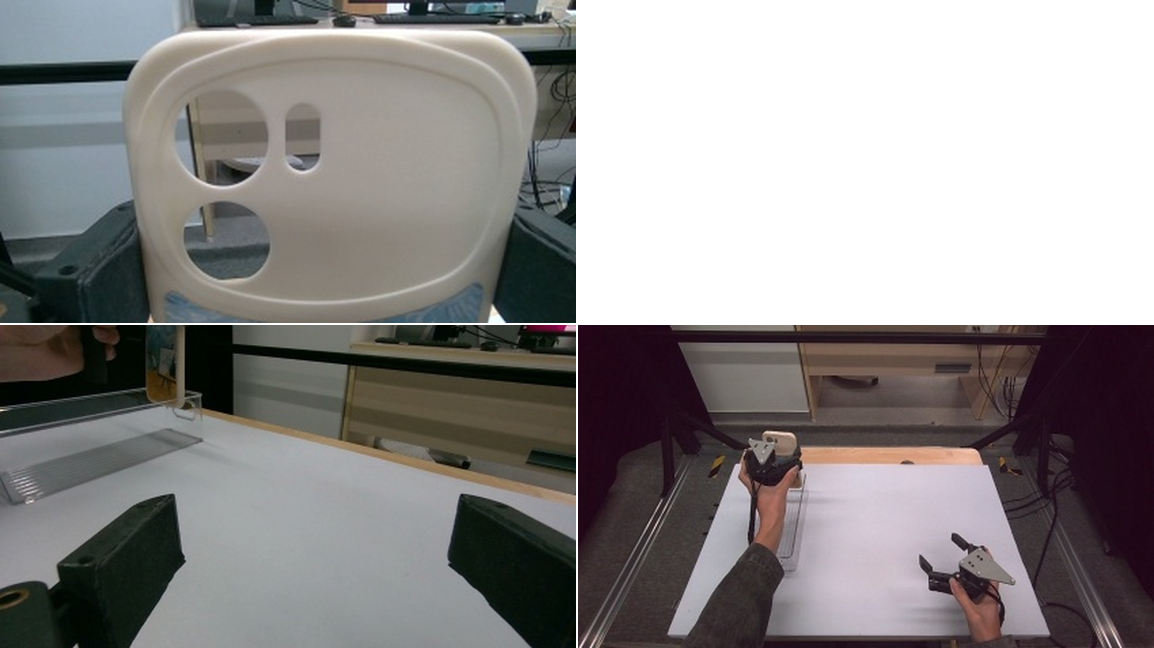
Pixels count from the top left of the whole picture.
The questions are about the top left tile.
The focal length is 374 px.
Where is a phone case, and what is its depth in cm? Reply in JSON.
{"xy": [329, 199], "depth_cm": 7.5}
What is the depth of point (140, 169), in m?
0.07
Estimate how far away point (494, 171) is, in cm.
7.3
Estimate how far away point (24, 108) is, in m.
1.14
